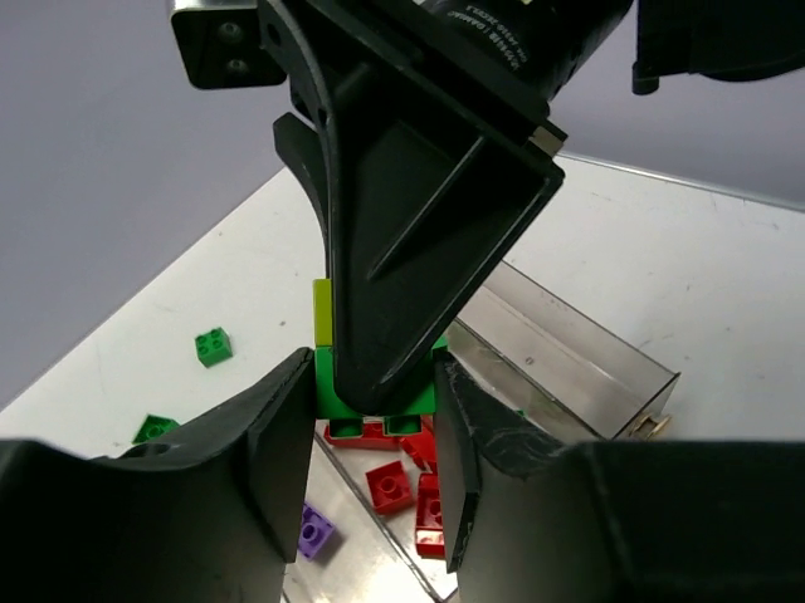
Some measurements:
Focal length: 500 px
- Is the gripper opening of 7 cm wide enough to fit around the green brick near (214, 348)?
= yes
- What is the camera-frame offset (left/right, up/down, forward/back) of the purple lego near (315, 533) relative to the yellow-green brick near (322, 288)? (in centimeters) Use signs: + is right and up and forward.
= [-4.1, -18.3, 24.4]
- If the yellow-green brick near (322, 288) marks the destination, how far should the green brick near (214, 348) travel left/right, up/down and forward/back as the camera sees it? (in centimeters) Count right and up and forward as positive.
= [17.2, 5.1, -38.9]
